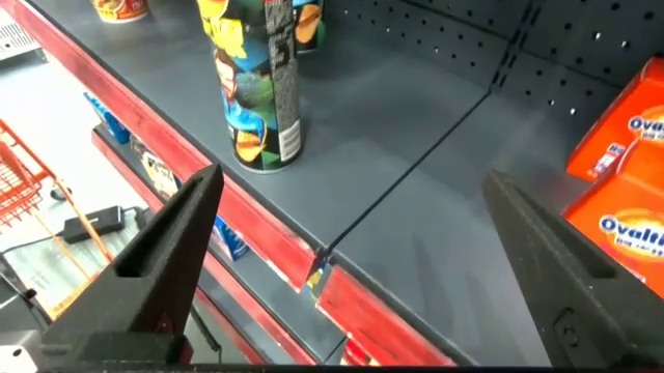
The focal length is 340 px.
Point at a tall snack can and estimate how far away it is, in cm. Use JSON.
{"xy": [247, 25], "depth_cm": 21.0}
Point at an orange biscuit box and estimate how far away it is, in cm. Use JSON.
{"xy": [630, 120], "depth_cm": 28.3}
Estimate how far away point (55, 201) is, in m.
1.38
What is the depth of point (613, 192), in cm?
20.0
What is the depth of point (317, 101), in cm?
38.2
